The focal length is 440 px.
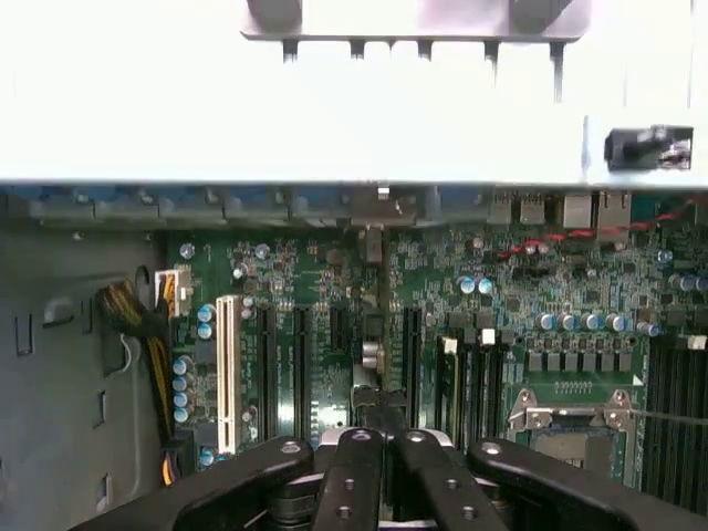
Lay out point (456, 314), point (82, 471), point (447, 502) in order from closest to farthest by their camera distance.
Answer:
point (447, 502) < point (82, 471) < point (456, 314)

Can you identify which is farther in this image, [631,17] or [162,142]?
[631,17]

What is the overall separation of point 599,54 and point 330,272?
207 mm

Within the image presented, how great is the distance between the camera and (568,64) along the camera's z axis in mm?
258

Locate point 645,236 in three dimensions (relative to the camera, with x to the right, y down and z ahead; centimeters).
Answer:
(16.7, -2.0, 24.6)

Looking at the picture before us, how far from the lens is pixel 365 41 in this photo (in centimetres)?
25.5

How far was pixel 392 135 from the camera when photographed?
0.093 meters

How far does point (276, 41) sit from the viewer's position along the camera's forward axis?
25.5 centimetres

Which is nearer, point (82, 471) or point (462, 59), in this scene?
point (82, 471)

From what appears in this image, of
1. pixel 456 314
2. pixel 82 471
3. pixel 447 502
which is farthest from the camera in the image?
pixel 456 314

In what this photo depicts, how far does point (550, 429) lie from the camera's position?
0.251 m

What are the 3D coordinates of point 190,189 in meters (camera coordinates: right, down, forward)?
(-0.047, -0.024, 0.127)

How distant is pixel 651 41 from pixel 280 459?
0.309 meters

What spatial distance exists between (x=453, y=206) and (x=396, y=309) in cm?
11.9

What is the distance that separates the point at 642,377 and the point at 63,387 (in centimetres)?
29.3

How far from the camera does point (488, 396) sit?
248 mm

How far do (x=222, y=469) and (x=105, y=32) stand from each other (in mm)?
269

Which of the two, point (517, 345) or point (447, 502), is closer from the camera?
point (447, 502)

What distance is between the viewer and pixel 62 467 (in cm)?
16.3

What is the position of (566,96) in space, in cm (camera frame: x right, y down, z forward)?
(12.9, -10.5, 25.9)

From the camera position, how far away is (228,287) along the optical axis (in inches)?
9.61

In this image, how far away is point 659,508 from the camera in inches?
3.08

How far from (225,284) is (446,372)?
0.132 meters
